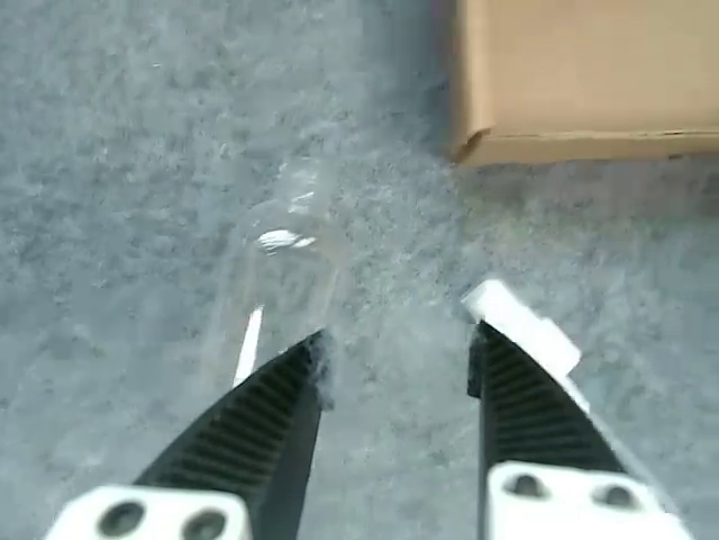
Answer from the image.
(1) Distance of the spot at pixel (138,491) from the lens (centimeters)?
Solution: Its depth is about 7.8cm.
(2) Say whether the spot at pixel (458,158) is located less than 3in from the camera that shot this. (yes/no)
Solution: No
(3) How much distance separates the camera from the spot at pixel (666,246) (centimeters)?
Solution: 18.8cm from the camera.
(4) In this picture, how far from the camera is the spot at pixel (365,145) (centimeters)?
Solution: The spot at pixel (365,145) sits about 19.0cm away.
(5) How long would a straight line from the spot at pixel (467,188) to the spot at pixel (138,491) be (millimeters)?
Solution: It's about 148mm.
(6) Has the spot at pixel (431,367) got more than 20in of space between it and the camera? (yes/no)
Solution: No
